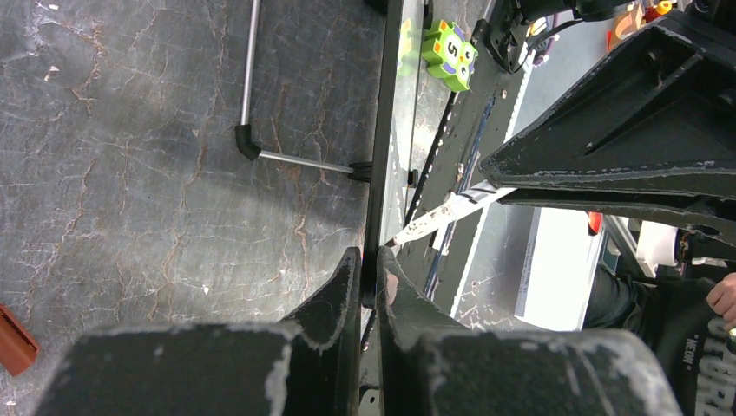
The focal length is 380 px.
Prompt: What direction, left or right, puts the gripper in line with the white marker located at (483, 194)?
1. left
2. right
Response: 2. right

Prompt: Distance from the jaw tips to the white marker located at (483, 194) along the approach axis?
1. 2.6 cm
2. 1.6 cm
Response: 1. 2.6 cm

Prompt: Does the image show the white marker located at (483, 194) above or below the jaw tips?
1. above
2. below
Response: 1. above

